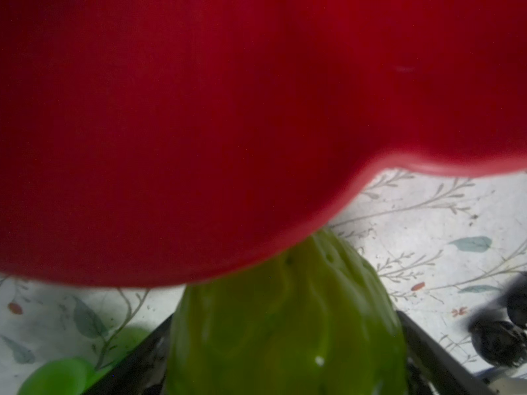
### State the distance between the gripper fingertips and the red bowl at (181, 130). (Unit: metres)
Measured at the fingertips, my distance to the red bowl is 0.082 m.

